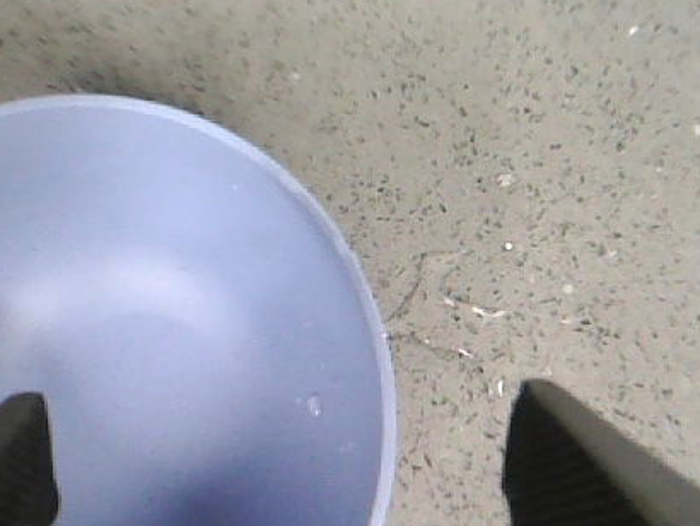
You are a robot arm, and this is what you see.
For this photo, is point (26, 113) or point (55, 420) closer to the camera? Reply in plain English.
Going with point (26, 113).
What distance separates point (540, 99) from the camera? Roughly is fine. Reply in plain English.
Close to 28 centimeters.
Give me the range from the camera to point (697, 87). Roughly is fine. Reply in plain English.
Roughly 28 centimeters from the viewpoint.
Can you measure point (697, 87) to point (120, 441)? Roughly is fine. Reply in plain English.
That's roughly 21 centimeters.
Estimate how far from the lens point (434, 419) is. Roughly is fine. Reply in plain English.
26 centimeters or so.
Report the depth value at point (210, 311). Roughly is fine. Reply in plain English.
25 centimeters or so.
